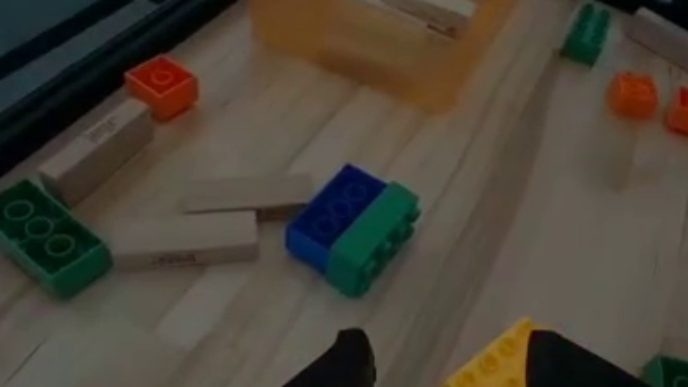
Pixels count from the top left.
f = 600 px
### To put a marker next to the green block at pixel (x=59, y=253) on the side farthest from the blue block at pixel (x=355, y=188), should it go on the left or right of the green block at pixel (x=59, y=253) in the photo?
Left

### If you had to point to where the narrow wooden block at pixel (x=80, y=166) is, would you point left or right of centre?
Left

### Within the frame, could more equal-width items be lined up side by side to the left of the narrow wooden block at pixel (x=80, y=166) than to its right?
No

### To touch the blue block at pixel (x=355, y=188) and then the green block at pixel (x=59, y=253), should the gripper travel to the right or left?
Left

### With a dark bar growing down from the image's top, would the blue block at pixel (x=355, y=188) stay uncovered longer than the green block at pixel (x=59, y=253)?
No

